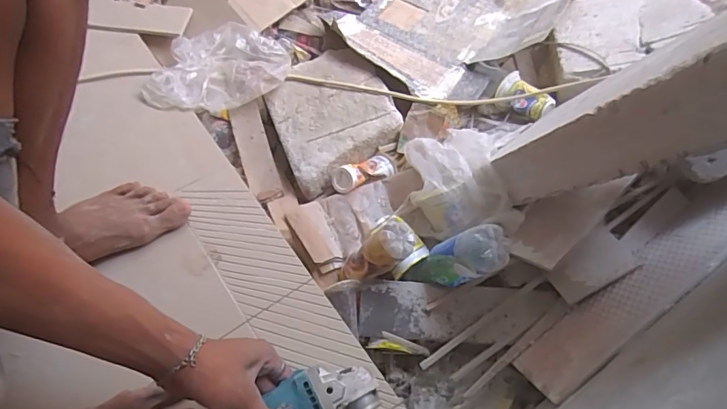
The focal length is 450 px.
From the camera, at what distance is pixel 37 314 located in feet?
1.215

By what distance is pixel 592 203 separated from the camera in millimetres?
633

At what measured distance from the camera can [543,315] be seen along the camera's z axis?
1.967 feet

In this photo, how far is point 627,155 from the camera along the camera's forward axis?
41.2cm

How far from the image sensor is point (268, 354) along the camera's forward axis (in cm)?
48.7

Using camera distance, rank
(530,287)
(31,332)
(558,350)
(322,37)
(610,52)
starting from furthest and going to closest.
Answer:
1. (322,37)
2. (610,52)
3. (530,287)
4. (558,350)
5. (31,332)

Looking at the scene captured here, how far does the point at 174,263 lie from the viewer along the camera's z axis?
2.034ft

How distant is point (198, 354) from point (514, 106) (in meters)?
0.637

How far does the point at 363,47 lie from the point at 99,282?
0.613 m

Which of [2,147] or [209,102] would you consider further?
[209,102]

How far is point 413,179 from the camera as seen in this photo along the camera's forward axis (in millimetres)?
708

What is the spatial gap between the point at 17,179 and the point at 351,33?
0.609 meters

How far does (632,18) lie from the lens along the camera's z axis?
0.768 m

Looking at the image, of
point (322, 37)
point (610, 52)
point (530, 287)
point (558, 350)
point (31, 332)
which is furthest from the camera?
point (322, 37)

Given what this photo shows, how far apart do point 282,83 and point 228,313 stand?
417 mm

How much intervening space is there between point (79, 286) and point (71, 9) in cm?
24.5

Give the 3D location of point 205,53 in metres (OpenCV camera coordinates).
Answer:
(-0.285, -0.273, 0.819)

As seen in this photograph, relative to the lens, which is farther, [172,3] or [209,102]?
[172,3]

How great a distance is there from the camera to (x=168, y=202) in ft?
2.123

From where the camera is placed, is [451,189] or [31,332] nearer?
[31,332]

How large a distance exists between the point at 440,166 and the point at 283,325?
0.305m

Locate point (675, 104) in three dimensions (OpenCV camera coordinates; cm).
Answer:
(23.9, -7.6, 34.4)

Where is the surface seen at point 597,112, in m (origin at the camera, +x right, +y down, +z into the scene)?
(0.216, -0.085, 0.415)
